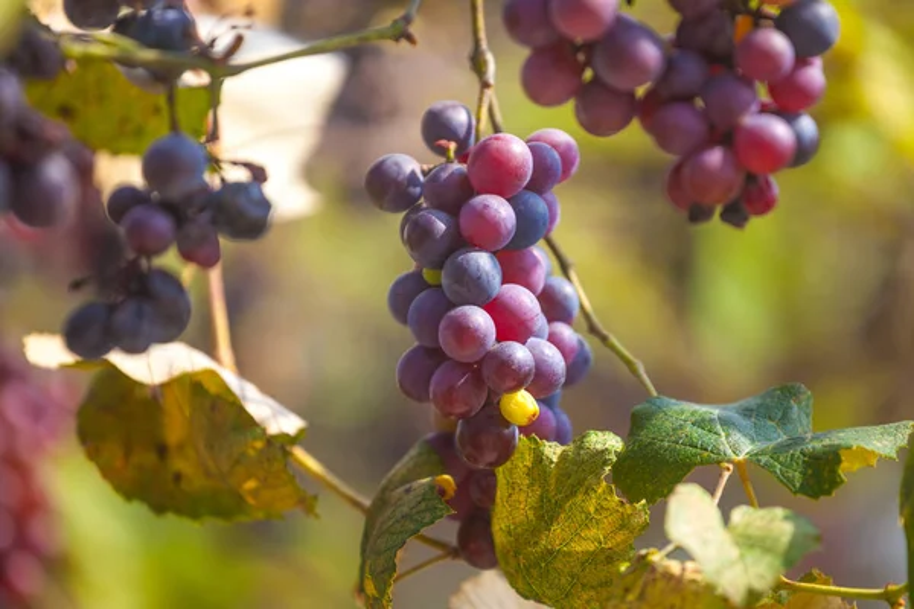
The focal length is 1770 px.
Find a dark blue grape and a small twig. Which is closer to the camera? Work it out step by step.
Dark blue grape: at (527, 220), depth: about 46.9 cm
Small twig: at (349, 492), depth: about 54.3 cm
Compare the depths: 46.9 < 54.3
Closer: dark blue grape
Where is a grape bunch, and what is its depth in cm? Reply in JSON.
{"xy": [483, 299], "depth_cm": 45.8}
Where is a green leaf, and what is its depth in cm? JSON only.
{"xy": [185, 433], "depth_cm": 54.8}
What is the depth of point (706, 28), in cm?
50.6
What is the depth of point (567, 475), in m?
0.467
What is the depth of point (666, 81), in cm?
50.8
